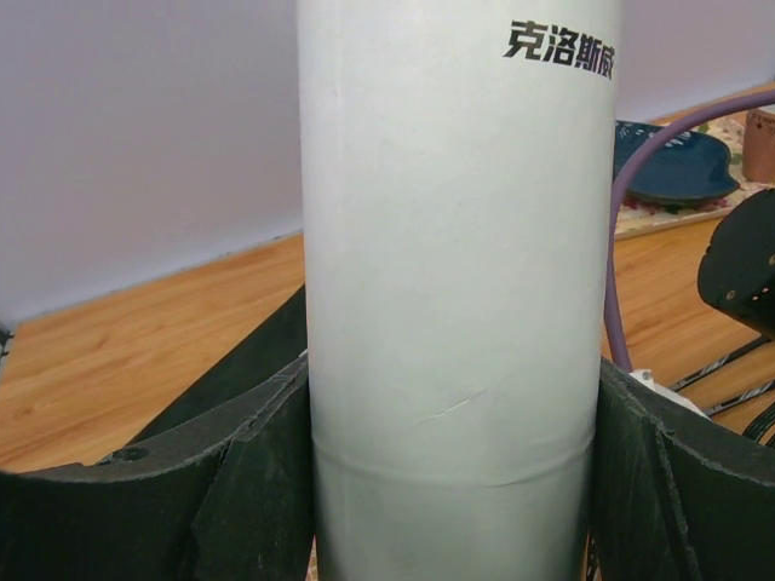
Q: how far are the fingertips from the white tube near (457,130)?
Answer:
About 8.1 cm
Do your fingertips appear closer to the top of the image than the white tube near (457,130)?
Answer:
No
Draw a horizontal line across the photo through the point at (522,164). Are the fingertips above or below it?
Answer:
Below
